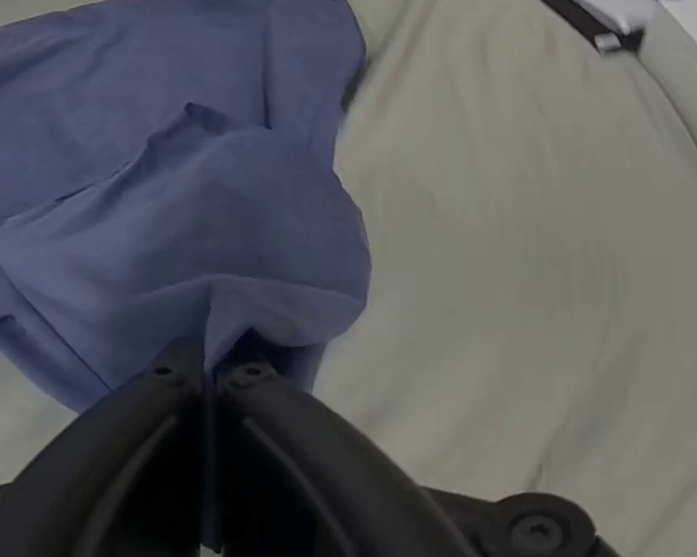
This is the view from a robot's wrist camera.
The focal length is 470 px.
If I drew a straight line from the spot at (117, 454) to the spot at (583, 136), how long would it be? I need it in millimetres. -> Roughly 349 mm
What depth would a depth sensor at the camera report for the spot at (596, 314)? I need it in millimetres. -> Roughly 256 mm
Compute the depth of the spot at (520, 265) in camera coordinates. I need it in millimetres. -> Roughly 272 mm
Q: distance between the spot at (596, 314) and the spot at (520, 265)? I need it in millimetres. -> Roughly 55 mm
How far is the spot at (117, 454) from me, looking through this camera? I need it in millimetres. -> Roughly 69 mm
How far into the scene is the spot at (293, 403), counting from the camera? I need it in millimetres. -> Roughly 89 mm
